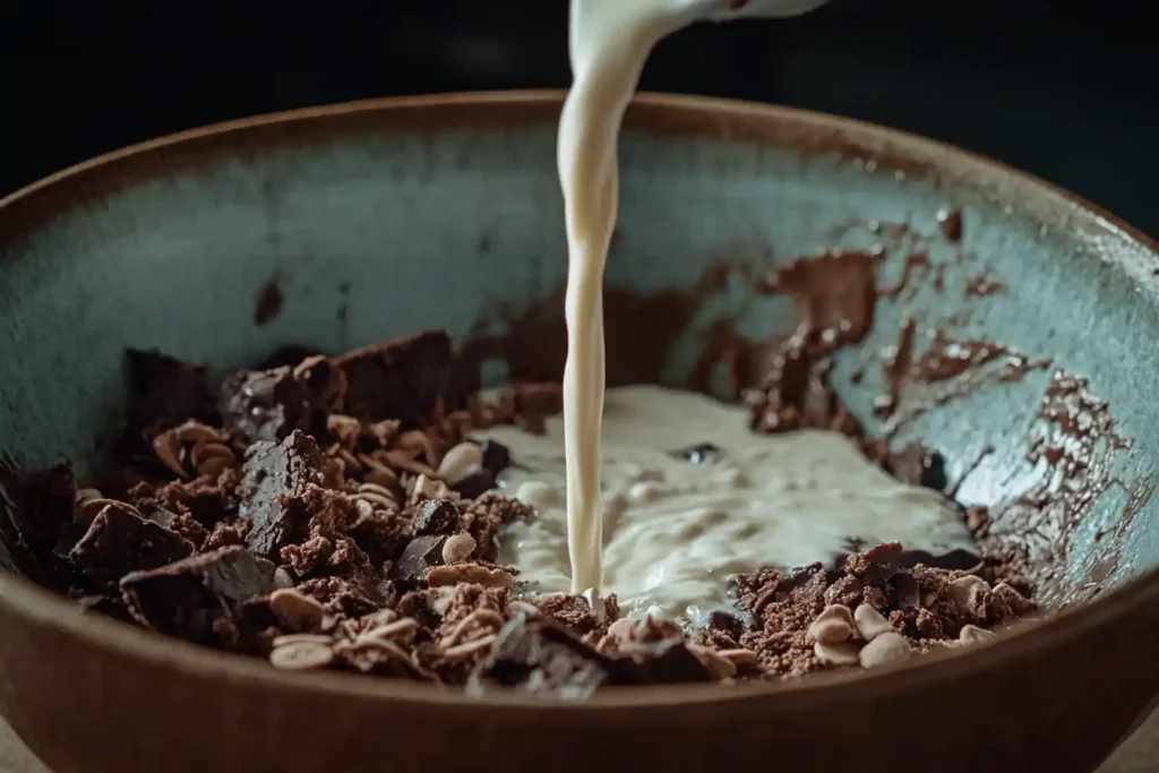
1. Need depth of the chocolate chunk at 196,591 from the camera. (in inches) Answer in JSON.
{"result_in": 16.6}
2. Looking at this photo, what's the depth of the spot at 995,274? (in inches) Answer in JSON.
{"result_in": 23.1}
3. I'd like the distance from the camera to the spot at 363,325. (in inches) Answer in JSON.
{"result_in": 24.2}
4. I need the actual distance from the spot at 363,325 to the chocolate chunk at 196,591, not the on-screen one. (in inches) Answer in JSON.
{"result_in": 8.0}
